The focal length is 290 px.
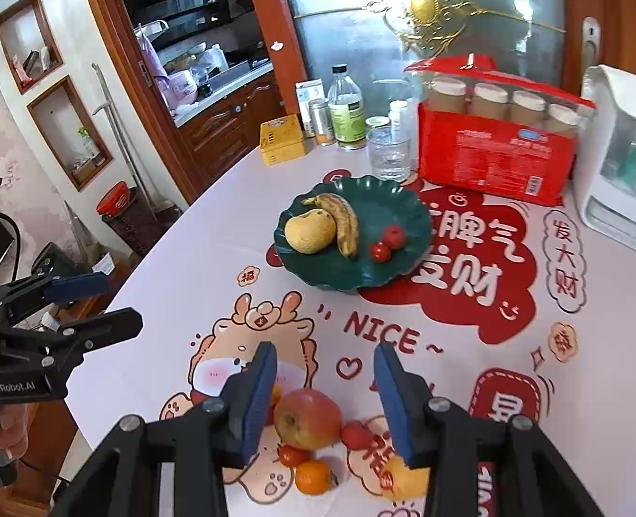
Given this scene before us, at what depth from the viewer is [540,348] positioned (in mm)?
271

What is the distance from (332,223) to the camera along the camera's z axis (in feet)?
1.362

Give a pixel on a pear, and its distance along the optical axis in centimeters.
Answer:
(311, 232), 40.2 centimeters

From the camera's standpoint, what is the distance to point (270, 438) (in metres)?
0.282

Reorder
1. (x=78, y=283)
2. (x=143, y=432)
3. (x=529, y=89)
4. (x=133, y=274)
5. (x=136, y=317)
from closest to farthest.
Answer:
(x=143, y=432), (x=136, y=317), (x=78, y=283), (x=529, y=89), (x=133, y=274)

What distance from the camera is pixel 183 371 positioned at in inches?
14.11

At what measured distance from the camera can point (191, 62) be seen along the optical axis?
1294 millimetres

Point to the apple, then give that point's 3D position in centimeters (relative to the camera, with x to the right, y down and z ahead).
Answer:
(307, 417), at (-1.0, 14.8, 24.1)

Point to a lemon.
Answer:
(407, 482)

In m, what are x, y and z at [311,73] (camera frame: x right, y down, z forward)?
(-0.019, -0.481, 0.639)

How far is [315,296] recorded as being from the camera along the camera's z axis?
397 millimetres

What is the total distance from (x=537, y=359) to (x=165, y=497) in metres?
0.511

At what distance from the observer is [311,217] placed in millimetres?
407

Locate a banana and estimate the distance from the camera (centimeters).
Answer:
[345,223], 41.7 centimeters

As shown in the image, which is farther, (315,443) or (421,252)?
(421,252)

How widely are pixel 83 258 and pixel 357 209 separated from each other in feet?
5.320

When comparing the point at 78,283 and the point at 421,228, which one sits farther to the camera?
the point at 421,228

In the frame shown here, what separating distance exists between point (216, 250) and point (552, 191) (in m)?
0.623

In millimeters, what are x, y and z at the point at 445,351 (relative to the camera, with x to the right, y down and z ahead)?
(151, 109, 307)

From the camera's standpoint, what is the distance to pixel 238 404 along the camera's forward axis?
0.080m

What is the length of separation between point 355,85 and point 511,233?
0.429m

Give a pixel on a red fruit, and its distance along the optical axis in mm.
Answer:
(356, 434), 244 mm
